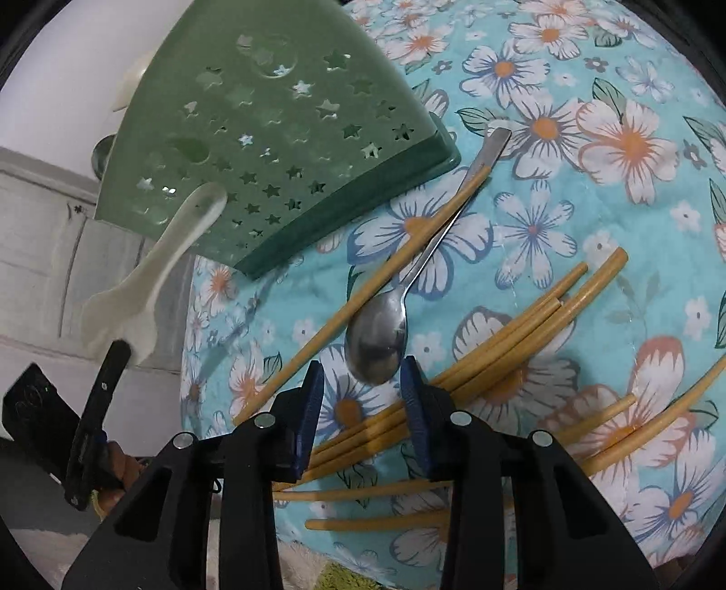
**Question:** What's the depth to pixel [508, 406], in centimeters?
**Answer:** 9.3cm

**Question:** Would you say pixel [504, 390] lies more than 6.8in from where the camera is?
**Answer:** no

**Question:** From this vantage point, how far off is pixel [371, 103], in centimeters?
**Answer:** 9.8cm

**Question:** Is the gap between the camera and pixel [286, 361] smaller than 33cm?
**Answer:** yes

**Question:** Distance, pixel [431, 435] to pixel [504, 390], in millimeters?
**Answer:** 43mm

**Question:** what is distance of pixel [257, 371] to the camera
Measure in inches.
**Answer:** 7.3in

